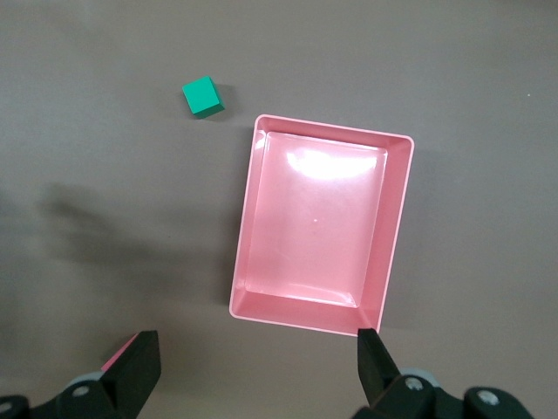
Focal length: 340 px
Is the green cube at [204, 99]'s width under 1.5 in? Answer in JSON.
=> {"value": false}
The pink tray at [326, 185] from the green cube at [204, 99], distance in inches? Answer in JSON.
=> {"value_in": 10}
